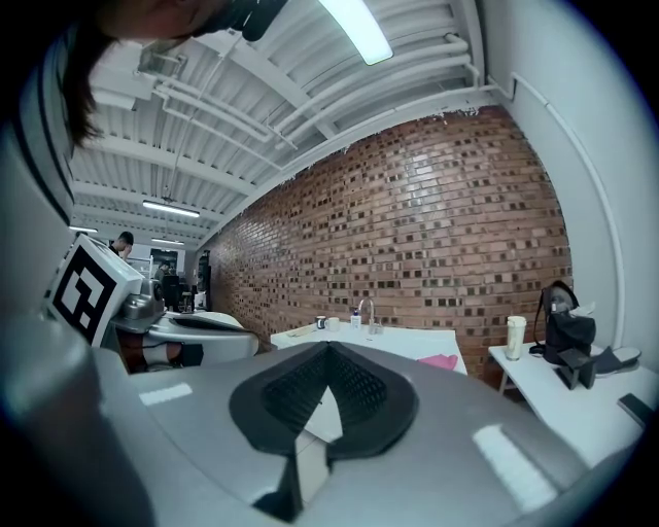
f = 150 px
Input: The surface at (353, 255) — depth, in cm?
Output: It's 118.8 centimetres away.
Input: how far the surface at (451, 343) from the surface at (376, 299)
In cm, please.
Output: Roughly 54.3 centimetres in a straight line.
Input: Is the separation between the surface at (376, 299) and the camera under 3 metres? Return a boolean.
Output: True
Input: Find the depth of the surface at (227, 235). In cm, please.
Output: Somewhere near 280.2 centimetres.
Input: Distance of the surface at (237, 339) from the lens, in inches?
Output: I'd say 4.9 inches.
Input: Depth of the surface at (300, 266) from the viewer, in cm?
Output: The depth is 149.0 centimetres.
